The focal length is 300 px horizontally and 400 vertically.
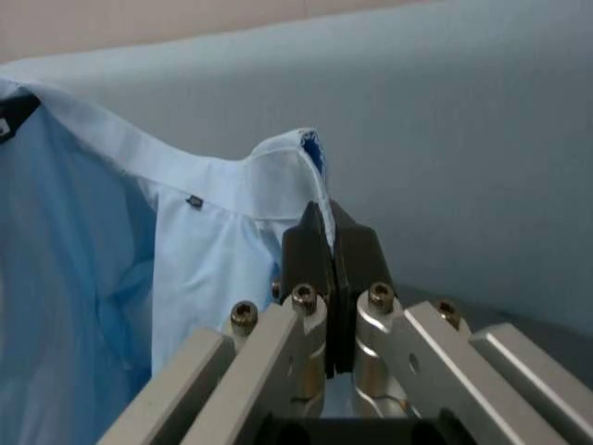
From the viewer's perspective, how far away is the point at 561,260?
0.45 m

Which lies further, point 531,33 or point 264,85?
point 264,85

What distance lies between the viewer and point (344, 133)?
1.705 ft

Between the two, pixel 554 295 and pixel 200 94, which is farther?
pixel 200 94

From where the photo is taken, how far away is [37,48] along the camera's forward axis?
1.00m

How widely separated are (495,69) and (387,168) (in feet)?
0.59

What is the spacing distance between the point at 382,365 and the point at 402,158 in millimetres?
441

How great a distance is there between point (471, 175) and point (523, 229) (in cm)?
10.2

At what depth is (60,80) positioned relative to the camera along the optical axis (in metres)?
0.84

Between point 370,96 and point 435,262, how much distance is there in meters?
0.26

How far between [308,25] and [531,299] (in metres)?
0.52

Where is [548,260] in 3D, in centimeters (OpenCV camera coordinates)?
(39.3, 4.2, 45.6)

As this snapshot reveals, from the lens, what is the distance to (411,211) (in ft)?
1.72

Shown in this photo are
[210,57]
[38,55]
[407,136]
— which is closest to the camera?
[407,136]

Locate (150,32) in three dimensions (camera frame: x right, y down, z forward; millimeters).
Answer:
(-366, -368, 760)

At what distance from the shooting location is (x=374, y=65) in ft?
1.50

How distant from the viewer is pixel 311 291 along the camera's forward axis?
9.4 centimetres

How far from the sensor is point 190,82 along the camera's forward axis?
628 mm

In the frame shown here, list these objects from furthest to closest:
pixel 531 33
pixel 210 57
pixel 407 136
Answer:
pixel 210 57 → pixel 407 136 → pixel 531 33

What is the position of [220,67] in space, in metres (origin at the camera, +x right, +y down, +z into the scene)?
(-0.143, -0.233, 0.589)

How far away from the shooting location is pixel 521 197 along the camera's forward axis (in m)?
0.43

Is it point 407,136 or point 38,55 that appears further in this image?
point 38,55

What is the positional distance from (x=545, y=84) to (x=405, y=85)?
0.552ft
